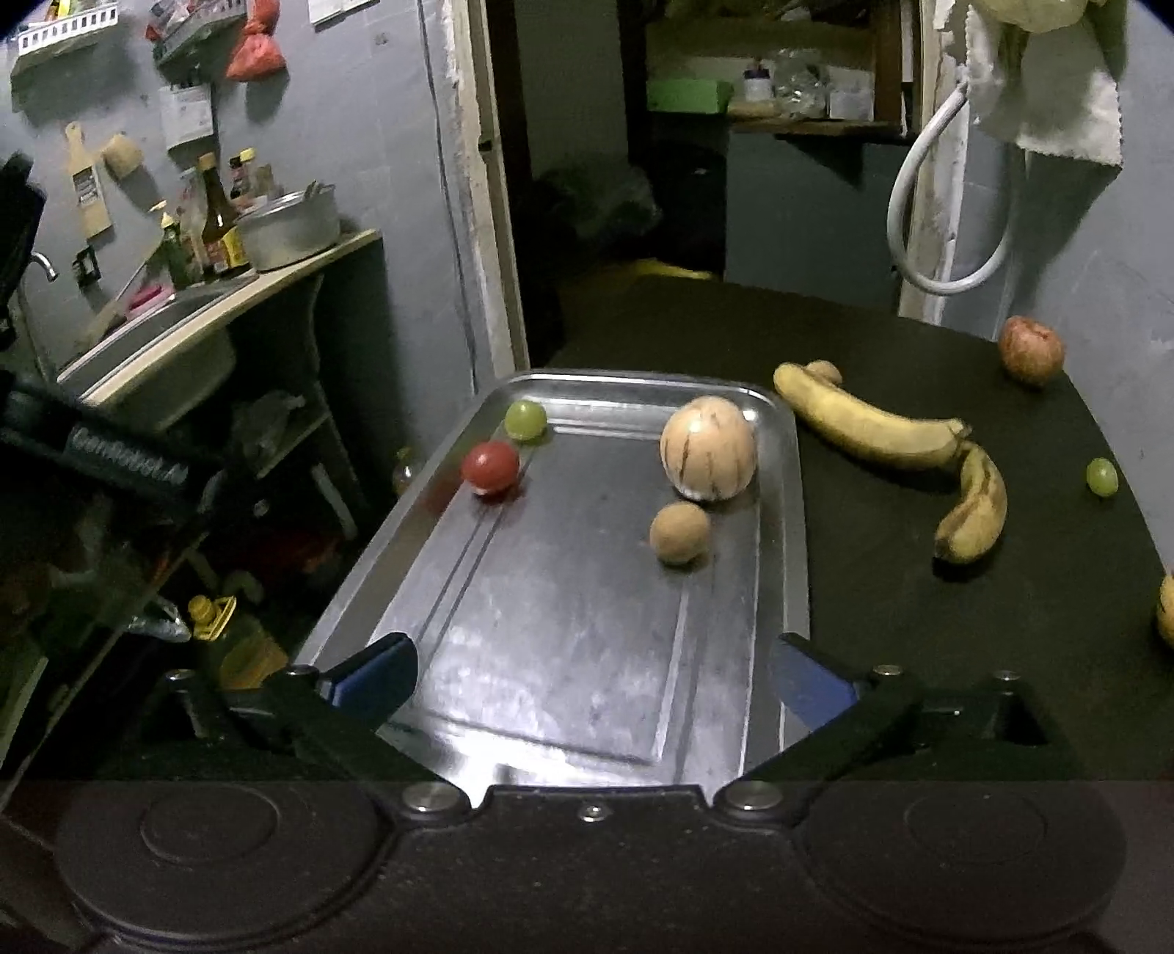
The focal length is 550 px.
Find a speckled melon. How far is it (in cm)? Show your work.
Location: (706, 442)
Endpoints: (681, 408), (736, 494)
Apparent size = √((736 - 681)² + (494 - 408)²) = 102 px
Real size ≈ 5.1 cm
Depth = focal length · real size / apparent size = 550 · 5.1 / 102 = 27.5 cm
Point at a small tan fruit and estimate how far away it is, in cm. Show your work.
Location: (679, 534)
Endpoints: (679, 502), (679, 565)
Apparent size = 565 - 502 = 63 px
Real size ≈ 2.9 cm
Depth = focal length · real size / apparent size = 550 · 2.9 / 63 = 25.3 cm
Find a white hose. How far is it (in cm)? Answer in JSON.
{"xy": [952, 107], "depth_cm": 40.0}
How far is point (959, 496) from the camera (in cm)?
28.2
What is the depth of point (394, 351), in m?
1.115
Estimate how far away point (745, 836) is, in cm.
4.8
